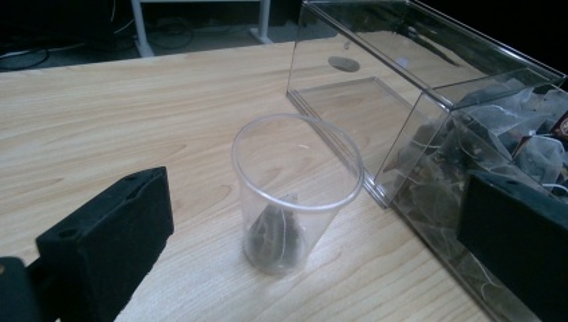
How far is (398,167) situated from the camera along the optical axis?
22.7 cm

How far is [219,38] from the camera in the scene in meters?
1.754

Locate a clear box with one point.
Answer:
[409,86]

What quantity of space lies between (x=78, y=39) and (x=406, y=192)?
5.242ft

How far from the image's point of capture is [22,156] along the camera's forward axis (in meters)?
0.235

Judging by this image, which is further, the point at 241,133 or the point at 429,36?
the point at 429,36

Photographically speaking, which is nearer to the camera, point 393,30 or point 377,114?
point 377,114

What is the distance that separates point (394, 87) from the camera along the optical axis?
21.2cm

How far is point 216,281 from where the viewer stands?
0.192m

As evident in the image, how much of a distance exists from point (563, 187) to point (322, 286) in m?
0.163

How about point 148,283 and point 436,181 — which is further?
point 436,181

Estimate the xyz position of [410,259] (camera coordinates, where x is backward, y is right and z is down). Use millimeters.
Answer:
(-226, 99, 77)

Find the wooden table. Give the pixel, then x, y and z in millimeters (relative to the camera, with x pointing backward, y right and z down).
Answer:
(114, 126), at (-276, -162, -33)

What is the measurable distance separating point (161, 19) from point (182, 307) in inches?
79.26

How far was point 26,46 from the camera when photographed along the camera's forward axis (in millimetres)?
1397

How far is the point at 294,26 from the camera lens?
6.778 ft

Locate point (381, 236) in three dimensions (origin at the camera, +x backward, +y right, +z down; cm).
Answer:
(-23.7, 7.9, 6.1)

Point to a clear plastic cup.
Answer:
[295,192]

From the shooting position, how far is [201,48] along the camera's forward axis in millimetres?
1628
